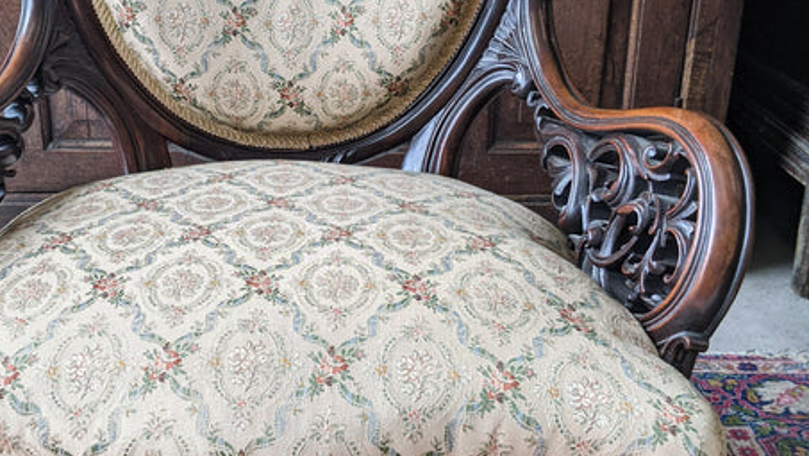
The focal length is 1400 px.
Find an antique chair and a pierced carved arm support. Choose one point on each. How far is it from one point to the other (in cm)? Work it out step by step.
Antique chair: pixel (279, 249), depth: about 107.8 cm
Pierced carved arm support: pixel (622, 181), depth: about 111.6 cm
Offset across the image: about 27.8 cm
Depth offset = 111.6 - 107.8 = 3.8 cm
Straight-line distance = sqrt(offset across the image^2 + depth offset^2) = sqrt(27.8^2 + 3.8^2) = 28.1 cm
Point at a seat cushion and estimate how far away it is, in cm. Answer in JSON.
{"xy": [274, 383], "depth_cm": 97.0}
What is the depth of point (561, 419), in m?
0.969
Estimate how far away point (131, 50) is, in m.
1.326
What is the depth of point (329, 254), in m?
1.069
